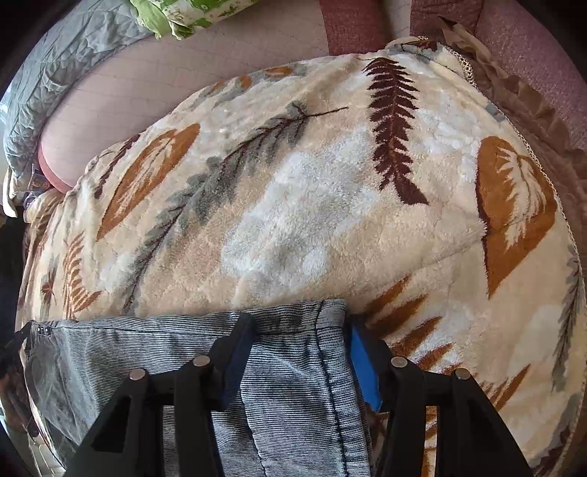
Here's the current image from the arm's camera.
Prompt: Camera-to-surface at (222, 220) range?
Response: 15.0 cm

Prompt: Between the surface at (216, 329) and the surface at (217, 257), how far is it?
Response: 4.8 cm

Prompt: Tell me how far into the scene the surface at (260, 404) sits, measured from the camera.
Response: 10.5 cm

Prompt: What is the depth value of the surface at (411, 324)?
Response: 11.0 cm

Prompt: Depth estimate for the surface at (200, 334), please.
Response: 12.1 cm

Prompt: Depth comparison between the surface at (216, 329) and the surface at (217, 257): which is farther?
Response: the surface at (217, 257)

Prompt: need distance the surface at (200, 334) to the surface at (411, 324)
Response: 12.2 cm

